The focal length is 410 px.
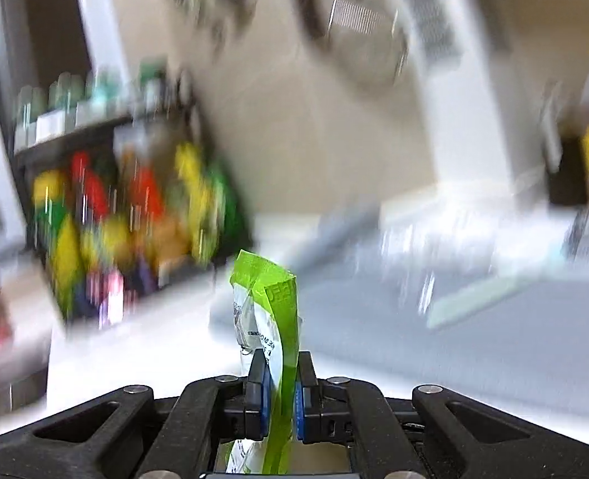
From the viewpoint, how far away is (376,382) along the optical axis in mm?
288

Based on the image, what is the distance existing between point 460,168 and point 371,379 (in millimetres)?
489

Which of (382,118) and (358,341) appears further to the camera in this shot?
(382,118)

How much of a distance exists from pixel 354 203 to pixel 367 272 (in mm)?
143

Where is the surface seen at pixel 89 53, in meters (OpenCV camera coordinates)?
(-0.515, -0.478, 0.897)

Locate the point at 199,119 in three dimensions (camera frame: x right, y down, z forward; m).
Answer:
(-0.207, -0.267, 0.887)

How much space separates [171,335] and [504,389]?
0.42 meters

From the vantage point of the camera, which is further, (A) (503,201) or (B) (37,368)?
(A) (503,201)

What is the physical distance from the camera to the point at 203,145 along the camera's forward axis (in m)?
0.90

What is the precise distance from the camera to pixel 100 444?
0.205ft

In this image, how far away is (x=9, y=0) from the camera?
2.545 feet

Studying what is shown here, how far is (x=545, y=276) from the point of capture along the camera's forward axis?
1.166 feet

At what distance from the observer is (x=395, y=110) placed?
0.66 m

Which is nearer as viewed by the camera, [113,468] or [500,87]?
[113,468]

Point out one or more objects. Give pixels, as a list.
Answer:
- green wrapper (268,313)

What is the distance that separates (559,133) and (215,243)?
0.65 meters

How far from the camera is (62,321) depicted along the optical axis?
677 mm

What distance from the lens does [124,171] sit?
0.77m
